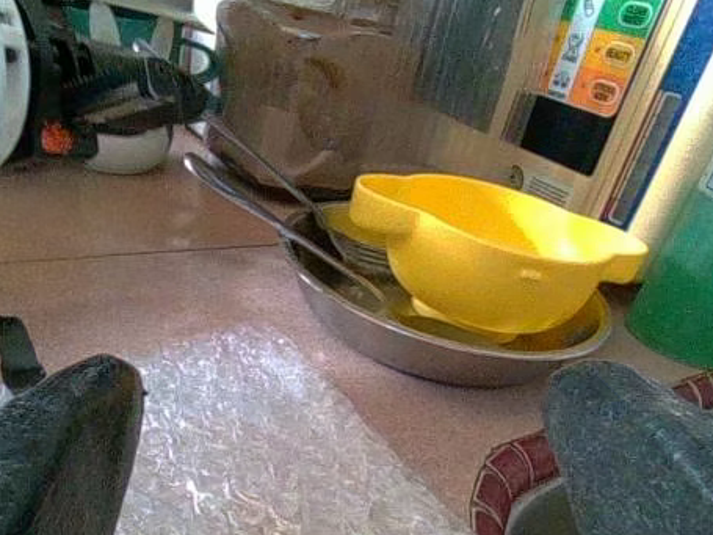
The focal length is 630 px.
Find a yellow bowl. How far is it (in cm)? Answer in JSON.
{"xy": [491, 258], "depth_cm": 25.9}
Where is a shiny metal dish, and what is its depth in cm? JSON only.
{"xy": [420, 347], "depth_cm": 25.2}
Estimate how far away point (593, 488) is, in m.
0.09
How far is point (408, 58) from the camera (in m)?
0.39
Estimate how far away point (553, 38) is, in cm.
36.4
